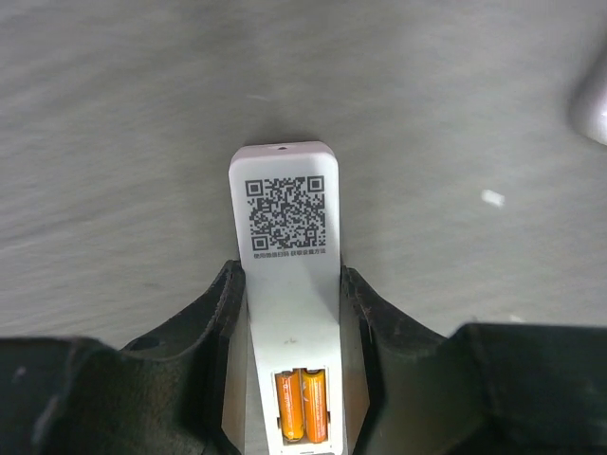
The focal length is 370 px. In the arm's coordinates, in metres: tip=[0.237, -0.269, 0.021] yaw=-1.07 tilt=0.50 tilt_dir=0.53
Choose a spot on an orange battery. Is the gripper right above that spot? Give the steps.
Orange battery: pixel (313, 379)
Where the gripper would land: (296, 275)
Offset right in the picture ≈ 0.008 m
Offset up in the picture ≈ -0.044 m
Picture right, in the arm's axes = (cos(yaw), sin(yaw)) = (cos(-1.07), sin(-1.07)) = (0.480, -0.877)
Picture up, in the arm's axes = (-sin(yaw), cos(yaw)) = (0.877, 0.480)
Move = offset right * picture right + offset up * picture up = 0.008 * (0.480, -0.877) + (-0.044) * (0.877, 0.480) = (-0.035, -0.028) m
New position = tip + move = (0.237, -0.269) + (-0.035, -0.028) = (0.202, -0.297) m
Length of the move = sqrt((-0.035)^2 + (-0.028)^2) = 0.045 m
Lined up (within 0.02 m)? 0.045 >= 0.02, so no
